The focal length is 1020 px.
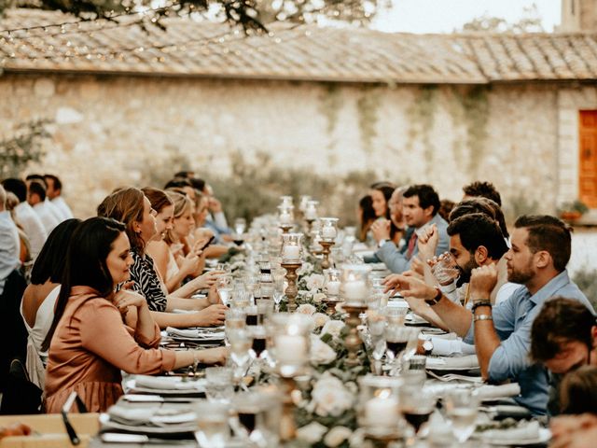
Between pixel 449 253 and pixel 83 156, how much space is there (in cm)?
1002

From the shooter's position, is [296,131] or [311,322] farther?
[296,131]

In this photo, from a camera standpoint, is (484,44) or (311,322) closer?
(311,322)

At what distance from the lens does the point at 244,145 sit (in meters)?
14.2

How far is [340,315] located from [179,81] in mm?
10151

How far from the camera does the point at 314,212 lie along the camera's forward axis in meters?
8.86

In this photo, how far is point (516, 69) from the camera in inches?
590

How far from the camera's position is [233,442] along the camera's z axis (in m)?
2.31

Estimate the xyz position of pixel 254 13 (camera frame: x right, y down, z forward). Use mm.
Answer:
(-788, -3740, 18047)

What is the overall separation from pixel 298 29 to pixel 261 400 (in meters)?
14.2

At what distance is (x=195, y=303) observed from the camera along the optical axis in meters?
5.18

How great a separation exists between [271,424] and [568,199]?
13.7 meters

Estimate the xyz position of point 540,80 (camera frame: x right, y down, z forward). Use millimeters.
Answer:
(3573, -2114, 14984)

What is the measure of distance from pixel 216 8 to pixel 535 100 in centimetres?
883

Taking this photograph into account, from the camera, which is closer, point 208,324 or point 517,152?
point 208,324

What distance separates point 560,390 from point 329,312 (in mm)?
1954

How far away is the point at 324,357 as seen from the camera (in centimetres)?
292

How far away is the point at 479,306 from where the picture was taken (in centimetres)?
352

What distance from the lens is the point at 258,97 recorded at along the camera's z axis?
14.2 m

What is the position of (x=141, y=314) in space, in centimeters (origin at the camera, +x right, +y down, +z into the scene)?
(-61, 35, 395)

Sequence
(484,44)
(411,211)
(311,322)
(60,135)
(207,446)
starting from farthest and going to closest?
(484,44), (60,135), (411,211), (311,322), (207,446)

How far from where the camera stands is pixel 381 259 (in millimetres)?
7277

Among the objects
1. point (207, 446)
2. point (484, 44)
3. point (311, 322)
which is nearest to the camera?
point (207, 446)
